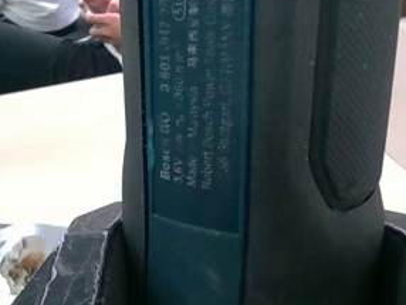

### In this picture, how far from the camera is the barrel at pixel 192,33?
Around 2.4 inches.

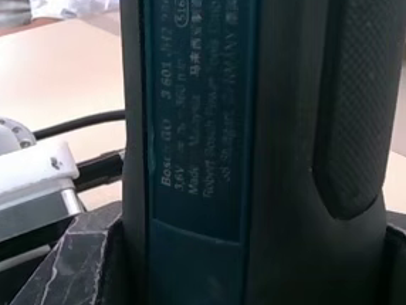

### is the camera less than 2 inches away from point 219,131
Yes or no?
No.

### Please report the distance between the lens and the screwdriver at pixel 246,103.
Around 2.4 inches.

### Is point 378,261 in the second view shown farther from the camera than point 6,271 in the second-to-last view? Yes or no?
No.

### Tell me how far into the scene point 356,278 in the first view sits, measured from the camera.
Around 2.9 inches.

